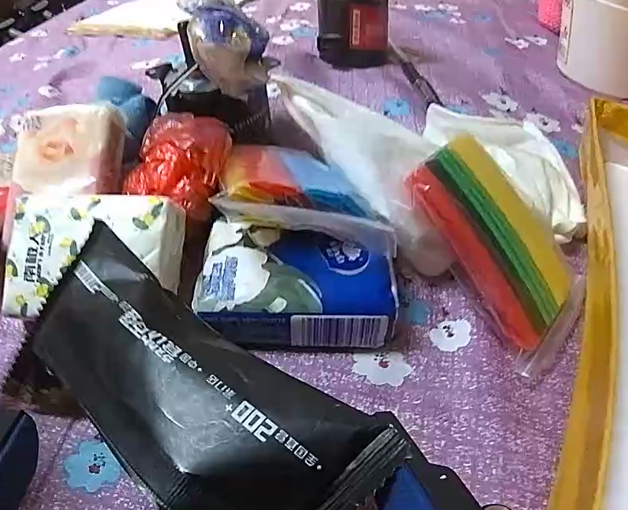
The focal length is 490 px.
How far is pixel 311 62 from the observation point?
37.2 centimetres

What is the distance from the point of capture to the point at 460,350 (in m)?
0.182

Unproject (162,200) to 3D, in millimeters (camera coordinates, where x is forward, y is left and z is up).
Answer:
(175, 56, 21)

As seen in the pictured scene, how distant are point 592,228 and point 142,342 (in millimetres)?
208

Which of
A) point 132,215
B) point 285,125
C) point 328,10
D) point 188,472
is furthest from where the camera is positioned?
point 328,10

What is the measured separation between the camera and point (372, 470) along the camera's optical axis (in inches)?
3.75

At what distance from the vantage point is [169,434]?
0.103 m

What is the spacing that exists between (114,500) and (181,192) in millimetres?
126

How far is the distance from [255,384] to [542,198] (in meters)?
0.176

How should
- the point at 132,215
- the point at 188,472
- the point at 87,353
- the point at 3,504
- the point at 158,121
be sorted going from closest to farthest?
1. the point at 3,504
2. the point at 188,472
3. the point at 87,353
4. the point at 132,215
5. the point at 158,121

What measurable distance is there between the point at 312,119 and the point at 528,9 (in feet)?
1.627

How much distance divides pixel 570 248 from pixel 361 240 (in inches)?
4.82

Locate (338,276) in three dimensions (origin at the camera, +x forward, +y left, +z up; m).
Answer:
(0.177, -0.009, -0.008)

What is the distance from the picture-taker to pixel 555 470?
0.475ft

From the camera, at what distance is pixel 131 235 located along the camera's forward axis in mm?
171

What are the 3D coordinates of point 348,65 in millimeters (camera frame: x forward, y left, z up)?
(365, -33, 148)

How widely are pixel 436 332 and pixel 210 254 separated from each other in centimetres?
9.5

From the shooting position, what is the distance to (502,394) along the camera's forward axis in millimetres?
167

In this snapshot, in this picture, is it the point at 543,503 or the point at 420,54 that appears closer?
the point at 543,503

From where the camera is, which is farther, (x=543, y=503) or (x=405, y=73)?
(x=405, y=73)

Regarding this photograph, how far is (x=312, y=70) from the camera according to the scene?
36.0 centimetres

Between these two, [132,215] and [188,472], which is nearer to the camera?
[188,472]

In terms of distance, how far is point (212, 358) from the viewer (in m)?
0.112
